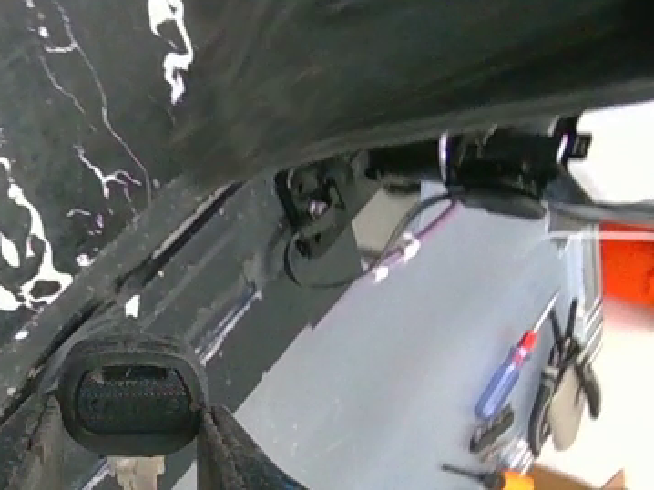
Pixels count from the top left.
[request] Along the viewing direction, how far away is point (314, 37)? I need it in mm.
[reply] ~130 millimetres
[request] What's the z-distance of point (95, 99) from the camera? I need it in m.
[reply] ~0.360 metres
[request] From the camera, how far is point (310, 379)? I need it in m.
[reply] ~0.550 metres
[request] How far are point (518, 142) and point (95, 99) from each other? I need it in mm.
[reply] ~226 millimetres
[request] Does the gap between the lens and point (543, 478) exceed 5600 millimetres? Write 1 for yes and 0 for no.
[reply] 0
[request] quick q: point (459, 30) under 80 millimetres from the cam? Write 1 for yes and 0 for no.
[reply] 0
